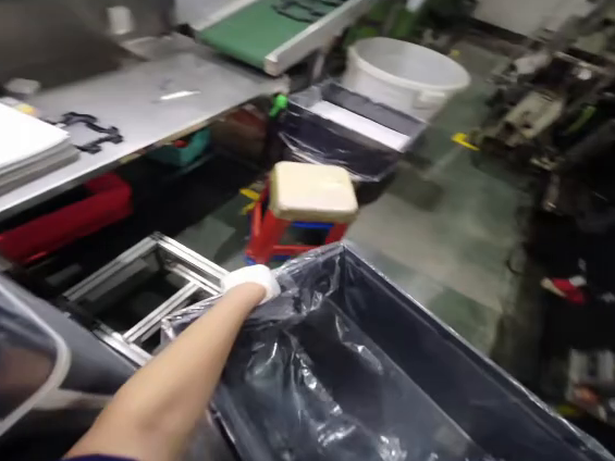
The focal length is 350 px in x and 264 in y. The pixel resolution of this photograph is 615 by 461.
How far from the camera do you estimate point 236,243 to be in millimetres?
1703

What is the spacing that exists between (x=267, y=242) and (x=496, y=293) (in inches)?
55.61

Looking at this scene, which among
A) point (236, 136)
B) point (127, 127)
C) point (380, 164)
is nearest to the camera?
point (127, 127)

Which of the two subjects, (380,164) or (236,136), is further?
(236,136)

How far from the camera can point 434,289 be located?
166.2 cm

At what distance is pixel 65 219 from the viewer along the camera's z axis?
3.855 feet

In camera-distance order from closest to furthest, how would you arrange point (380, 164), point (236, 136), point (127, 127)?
point (127, 127) → point (380, 164) → point (236, 136)

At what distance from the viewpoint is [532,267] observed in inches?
81.56

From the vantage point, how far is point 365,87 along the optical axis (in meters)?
1.553

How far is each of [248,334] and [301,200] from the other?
2.240 ft

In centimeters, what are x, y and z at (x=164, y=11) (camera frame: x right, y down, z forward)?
(-54.6, -110.6, 123.3)

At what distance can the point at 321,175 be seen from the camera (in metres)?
1.298

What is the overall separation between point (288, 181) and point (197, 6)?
39.34 inches

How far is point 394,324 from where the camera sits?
2.239 ft

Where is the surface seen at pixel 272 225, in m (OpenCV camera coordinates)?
(-0.134, -0.033, 1.355)

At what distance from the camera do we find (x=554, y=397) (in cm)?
123.8

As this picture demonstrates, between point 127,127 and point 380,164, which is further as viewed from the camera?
point 380,164

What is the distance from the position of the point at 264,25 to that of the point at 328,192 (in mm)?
861

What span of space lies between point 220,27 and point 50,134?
2.844ft

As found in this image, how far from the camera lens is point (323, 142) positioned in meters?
1.490

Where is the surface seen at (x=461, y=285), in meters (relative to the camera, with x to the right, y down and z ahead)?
(0.791, 0.360, 1.869)

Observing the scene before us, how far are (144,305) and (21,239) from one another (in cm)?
52.2
